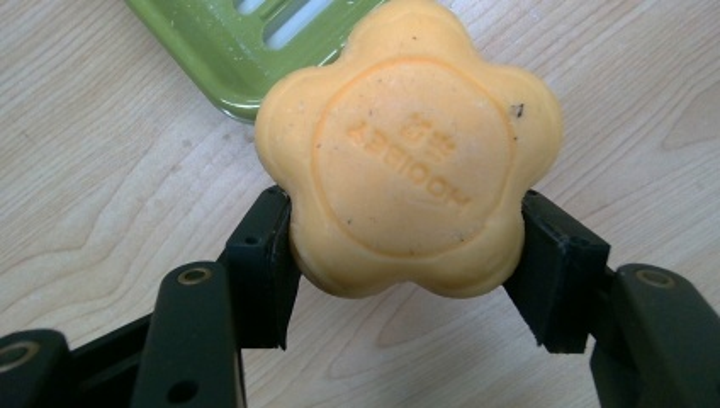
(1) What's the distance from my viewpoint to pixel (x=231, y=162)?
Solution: around 6.2 in
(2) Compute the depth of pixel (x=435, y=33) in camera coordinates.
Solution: around 2.8 in
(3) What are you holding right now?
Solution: A flower-shaped yellow-orange soap bar.
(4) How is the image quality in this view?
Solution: The image is fairly clear and evenly lit, though slightly soft and grainy.
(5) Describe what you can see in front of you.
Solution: Two black gripper fingers are holding a flower-shaped, yellow-orange bar of soap with raised lettering on its face. Behind it, part of a green slotted dish is visible at the top of the view. The surface below is a light wood-grain tabletop.
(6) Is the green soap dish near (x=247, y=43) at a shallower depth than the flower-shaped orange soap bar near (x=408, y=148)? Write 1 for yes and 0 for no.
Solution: 0
